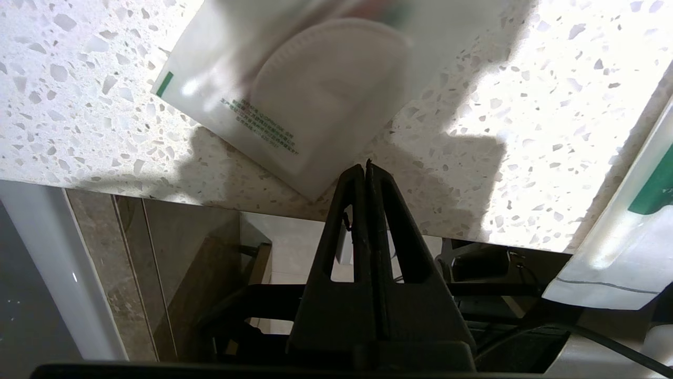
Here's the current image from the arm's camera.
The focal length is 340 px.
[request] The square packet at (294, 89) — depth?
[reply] 11.3cm
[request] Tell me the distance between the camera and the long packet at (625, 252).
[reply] 13.6cm
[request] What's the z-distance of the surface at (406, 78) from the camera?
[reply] 10.9cm
